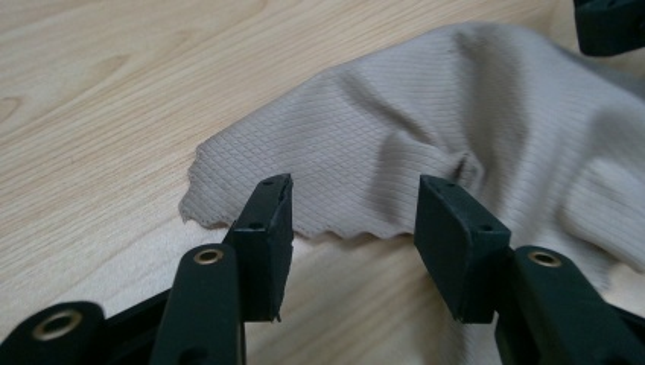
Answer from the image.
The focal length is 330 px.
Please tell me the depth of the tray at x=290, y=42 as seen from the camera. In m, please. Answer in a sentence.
No tray in view, so I can't say.
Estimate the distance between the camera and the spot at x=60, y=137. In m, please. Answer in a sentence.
I'd estimate 0.146 metres.
